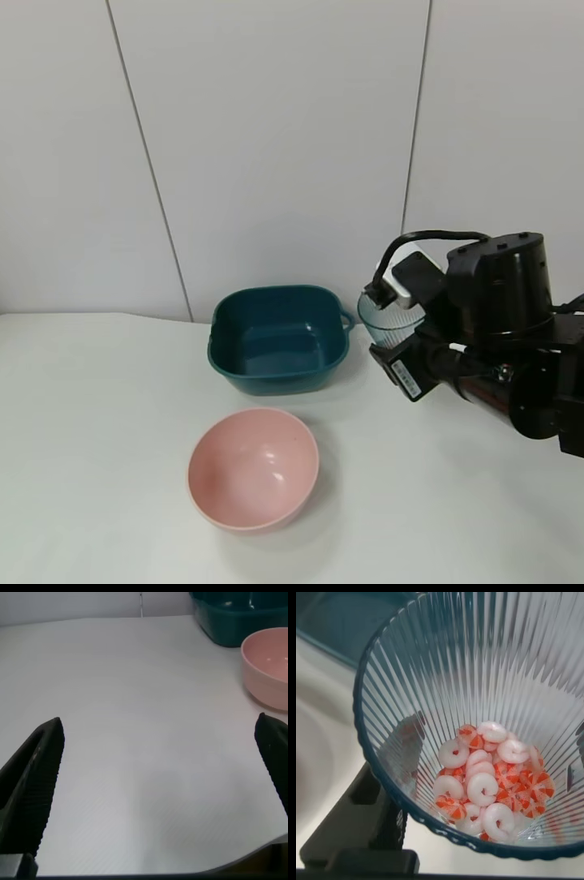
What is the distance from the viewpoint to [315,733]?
11.07 inches

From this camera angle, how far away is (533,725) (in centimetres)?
14.1

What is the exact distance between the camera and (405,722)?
113 mm

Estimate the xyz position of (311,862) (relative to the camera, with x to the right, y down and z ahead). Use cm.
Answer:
(-3.1, 3.1, 6.7)

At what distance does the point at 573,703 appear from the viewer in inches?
4.76

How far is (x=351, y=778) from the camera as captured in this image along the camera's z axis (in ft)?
0.909

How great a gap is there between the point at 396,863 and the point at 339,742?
0.790ft

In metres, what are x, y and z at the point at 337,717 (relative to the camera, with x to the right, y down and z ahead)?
(-0.106, -0.019, 0.292)

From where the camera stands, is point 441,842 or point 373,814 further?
point 441,842

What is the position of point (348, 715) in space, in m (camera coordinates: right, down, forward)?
(-0.097, -0.022, 0.296)

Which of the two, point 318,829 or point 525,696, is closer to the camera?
point 318,829

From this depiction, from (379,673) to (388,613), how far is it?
0.295 meters

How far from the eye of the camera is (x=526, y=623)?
0.387 feet

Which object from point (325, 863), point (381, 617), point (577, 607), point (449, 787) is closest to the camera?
point (325, 863)

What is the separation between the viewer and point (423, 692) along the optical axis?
0.123 meters

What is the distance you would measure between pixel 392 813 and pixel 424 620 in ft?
0.254

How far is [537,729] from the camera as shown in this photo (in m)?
0.140

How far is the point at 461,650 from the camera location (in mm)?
127

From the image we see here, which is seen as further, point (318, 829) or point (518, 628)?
point (518, 628)

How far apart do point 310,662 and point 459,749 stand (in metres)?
0.238

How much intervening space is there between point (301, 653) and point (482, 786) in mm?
269

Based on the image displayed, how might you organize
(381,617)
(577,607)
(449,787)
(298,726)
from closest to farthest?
1. (577,607)
2. (449,787)
3. (298,726)
4. (381,617)
